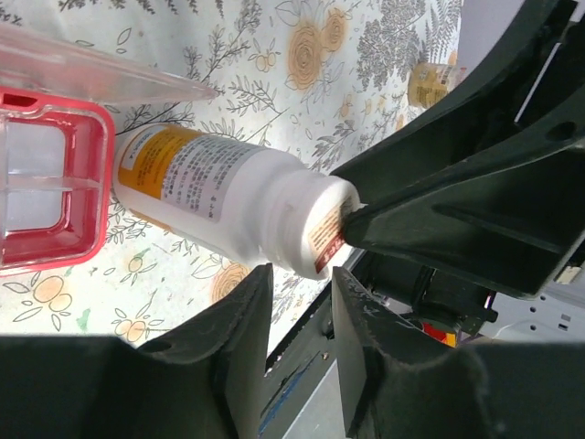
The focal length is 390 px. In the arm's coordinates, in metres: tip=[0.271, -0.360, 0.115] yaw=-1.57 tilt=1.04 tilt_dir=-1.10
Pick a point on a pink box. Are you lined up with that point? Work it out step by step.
Pink box: pixel (18, 262)
Going straight down, the gripper lands at: (135, 209)
Gap right in the picture ≈ -0.060 m
Gap up in the picture ≈ 0.006 m (as if seen from straight overhead; perspective puts the point's pixel below the landing spot)
Picture right, in the arm's axes = (cos(yaw), sin(yaw)) = (cos(-1.57), sin(-1.57)) = (0.001, -1.000)
Picture up, in the arm's axes = (-sin(yaw), cos(yaw)) = (1.000, 0.001)
Move = gap right * picture right + gap up * picture up = -0.060 * (0.001, -1.000) + 0.006 * (1.000, 0.001) = (0.006, 0.060) m
Target = tip + move = (0.271, -0.360) + (0.006, 0.060) = (0.277, -0.300) m
Length of the move = sqrt(0.006^2 + 0.060^2) = 0.060 m
Lined up (within 0.02 m)? 0.060 >= 0.02, so no
